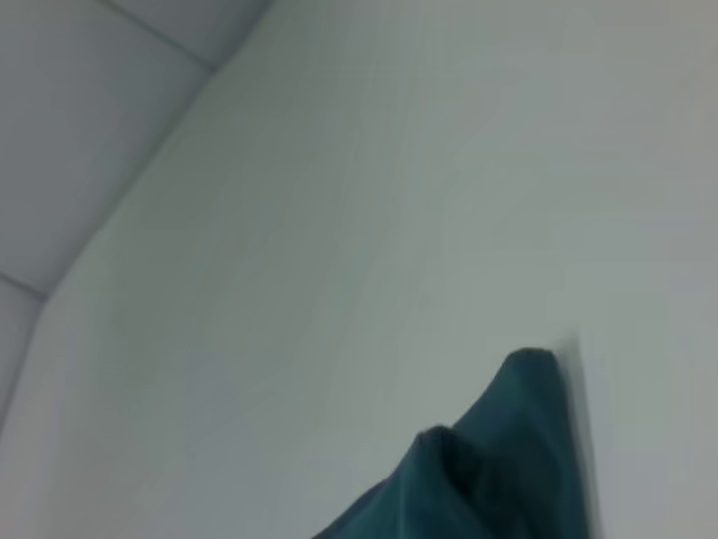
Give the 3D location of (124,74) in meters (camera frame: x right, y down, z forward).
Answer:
(-0.223, -0.186, 1.089)

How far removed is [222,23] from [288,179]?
355mm

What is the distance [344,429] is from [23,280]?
0.873 m

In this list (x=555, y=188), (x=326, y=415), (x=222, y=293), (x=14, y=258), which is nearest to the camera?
(x=555, y=188)

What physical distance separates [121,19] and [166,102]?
9.6cm

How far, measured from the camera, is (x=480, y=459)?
0.386m

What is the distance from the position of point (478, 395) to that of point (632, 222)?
8.5 centimetres

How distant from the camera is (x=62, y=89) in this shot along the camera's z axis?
1.100 m

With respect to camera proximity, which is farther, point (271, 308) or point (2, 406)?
point (2, 406)

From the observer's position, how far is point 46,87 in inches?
43.23

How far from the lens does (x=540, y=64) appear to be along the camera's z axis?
0.514m

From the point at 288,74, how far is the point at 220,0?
0.203 metres

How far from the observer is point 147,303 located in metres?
0.907

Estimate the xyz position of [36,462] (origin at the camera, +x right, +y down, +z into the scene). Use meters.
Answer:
(-0.281, 0.169, 0.980)

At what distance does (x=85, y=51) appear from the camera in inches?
42.18

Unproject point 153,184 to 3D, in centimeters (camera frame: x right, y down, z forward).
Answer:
(-20.1, -8.3, 110.9)

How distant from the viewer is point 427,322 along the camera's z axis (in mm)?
486

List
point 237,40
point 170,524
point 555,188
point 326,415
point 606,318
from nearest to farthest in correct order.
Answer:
1. point 606,318
2. point 555,188
3. point 326,415
4. point 170,524
5. point 237,40

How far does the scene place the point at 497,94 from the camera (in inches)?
21.08

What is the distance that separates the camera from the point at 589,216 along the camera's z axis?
418 mm

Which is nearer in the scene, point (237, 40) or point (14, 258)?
point (237, 40)

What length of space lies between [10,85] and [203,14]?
0.208m

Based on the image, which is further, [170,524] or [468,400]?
[170,524]
